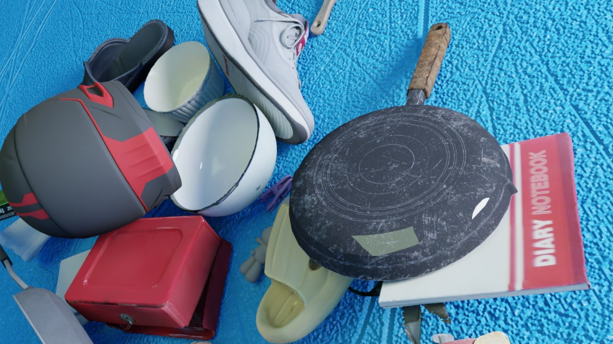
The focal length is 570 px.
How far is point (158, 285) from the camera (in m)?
0.615
